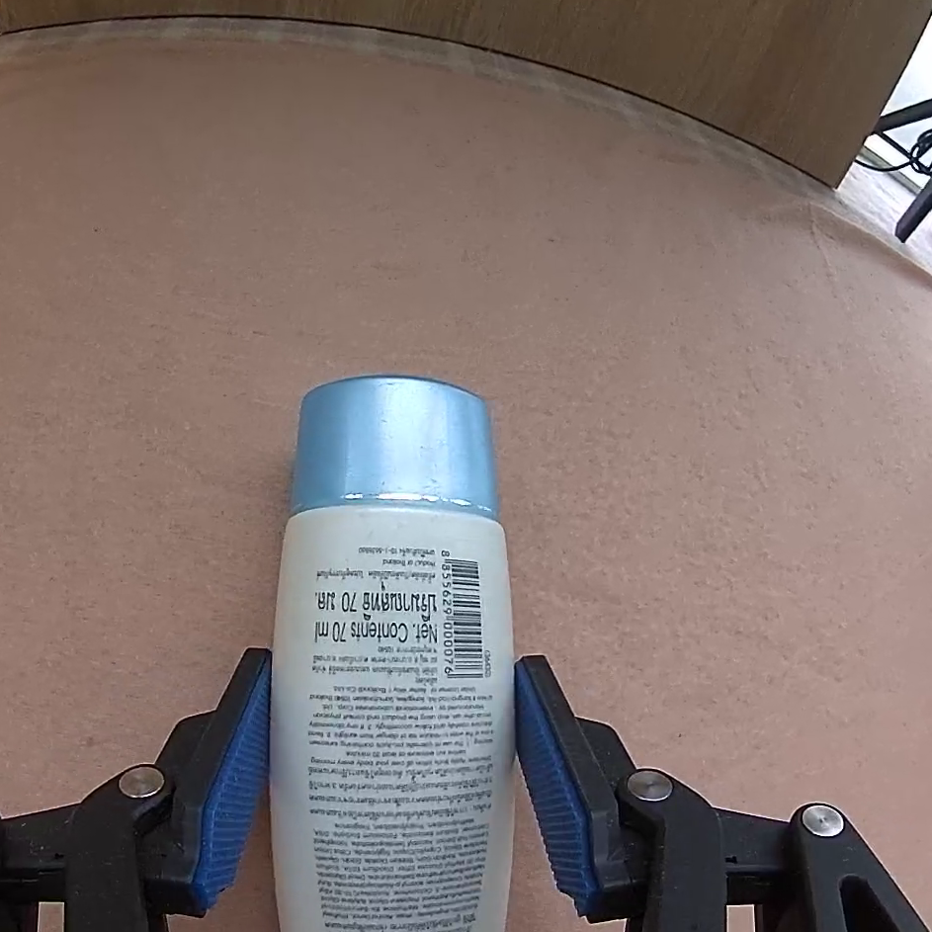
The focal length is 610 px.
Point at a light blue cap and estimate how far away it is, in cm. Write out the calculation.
Position in the image: (389, 440)
Edges: (297, 442), (491, 448)
Apparent size = √((491 - 297)² + (448 - 442)²) = 194 px
Actual size ≈ 3.9 cm
Distance = focal length × actual size / apparent size = 610 × 3.9 / 194 = 12.3 cm
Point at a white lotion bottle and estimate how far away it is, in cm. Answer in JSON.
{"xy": [394, 605], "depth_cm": 10.3}
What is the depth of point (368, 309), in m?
0.166
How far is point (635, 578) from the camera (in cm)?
15.1
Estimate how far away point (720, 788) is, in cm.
13.3
